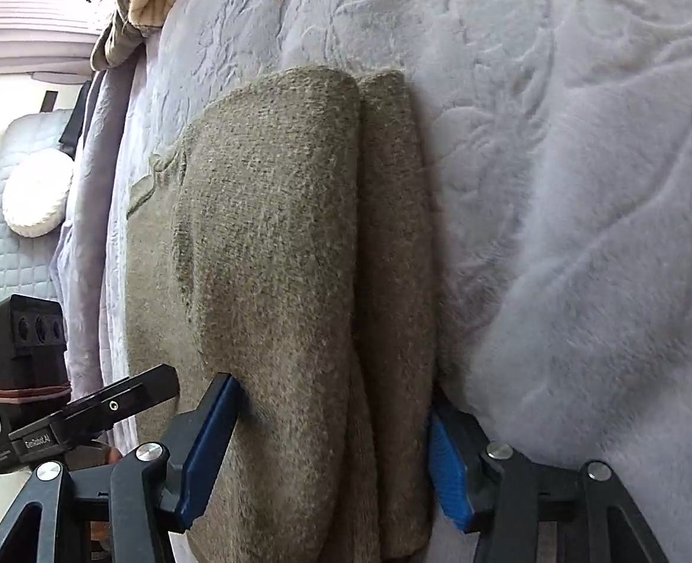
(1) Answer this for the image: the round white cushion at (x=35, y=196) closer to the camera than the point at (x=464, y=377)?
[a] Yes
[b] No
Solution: b
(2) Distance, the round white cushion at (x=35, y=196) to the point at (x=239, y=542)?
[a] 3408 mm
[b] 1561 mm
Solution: b
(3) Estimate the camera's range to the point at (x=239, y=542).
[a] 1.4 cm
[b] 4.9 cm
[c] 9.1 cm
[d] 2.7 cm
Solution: c
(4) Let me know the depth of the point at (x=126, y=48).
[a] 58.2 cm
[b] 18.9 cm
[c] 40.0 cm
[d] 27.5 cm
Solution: c
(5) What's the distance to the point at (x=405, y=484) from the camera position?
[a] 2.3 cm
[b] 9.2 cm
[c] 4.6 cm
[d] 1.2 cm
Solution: b
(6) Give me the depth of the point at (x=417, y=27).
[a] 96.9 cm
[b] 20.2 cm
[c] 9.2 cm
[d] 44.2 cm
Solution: c
